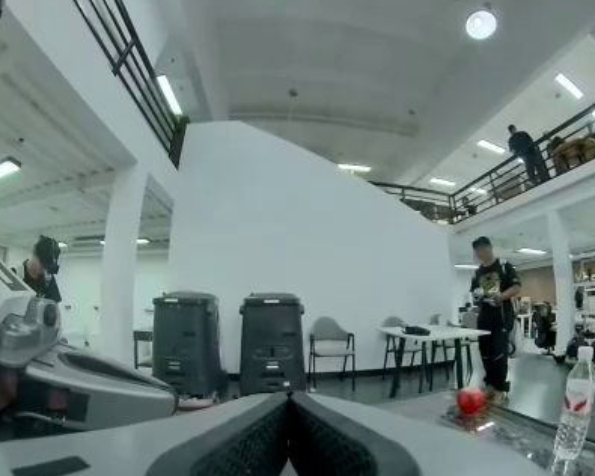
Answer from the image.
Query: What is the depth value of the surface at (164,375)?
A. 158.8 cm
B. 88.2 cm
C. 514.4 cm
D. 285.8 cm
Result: A. 158.8 cm
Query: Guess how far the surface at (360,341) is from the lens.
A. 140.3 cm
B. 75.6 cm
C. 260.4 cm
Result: C. 260.4 cm
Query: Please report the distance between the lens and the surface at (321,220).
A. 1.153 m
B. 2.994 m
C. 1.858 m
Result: B. 2.994 m
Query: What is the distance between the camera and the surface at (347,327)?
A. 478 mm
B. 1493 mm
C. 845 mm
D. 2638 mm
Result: D. 2638 mm
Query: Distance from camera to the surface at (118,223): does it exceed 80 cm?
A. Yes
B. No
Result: A. Yes
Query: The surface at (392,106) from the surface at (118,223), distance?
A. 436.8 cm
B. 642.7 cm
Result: B. 642.7 cm
